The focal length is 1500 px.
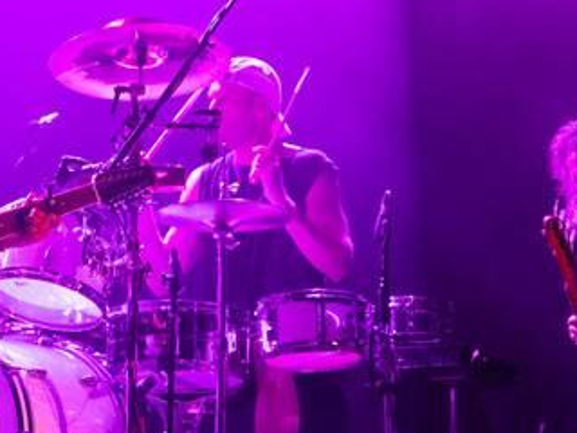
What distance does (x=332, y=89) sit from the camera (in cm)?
782

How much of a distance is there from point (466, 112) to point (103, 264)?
220cm

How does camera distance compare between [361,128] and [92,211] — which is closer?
[92,211]

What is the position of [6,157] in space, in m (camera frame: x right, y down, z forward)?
(-1.44, -0.30, 7.58)

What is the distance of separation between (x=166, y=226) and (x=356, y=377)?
3.93ft

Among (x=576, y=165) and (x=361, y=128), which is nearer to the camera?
(x=576, y=165)

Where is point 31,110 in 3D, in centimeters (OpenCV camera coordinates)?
(-132, -54, 766)

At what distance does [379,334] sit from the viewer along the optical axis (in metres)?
6.11

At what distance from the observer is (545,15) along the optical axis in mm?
7545

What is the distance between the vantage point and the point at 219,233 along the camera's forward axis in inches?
234

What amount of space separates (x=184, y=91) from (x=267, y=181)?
20.7 inches

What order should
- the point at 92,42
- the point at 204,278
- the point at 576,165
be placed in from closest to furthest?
the point at 576,165
the point at 92,42
the point at 204,278

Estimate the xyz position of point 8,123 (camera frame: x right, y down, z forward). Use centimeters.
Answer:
(-144, -48, 763)

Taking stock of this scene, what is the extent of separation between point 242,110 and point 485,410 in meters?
1.85

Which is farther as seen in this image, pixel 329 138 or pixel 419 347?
pixel 329 138

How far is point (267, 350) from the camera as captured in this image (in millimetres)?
6043

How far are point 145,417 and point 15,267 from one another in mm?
841

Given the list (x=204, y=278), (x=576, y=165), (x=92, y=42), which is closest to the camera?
(x=576, y=165)

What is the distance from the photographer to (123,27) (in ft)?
19.3

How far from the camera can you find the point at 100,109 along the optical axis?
7921 mm

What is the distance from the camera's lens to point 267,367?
6.29 metres

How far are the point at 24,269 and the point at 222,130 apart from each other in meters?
1.33

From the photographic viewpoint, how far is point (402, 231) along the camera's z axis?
25.0 feet
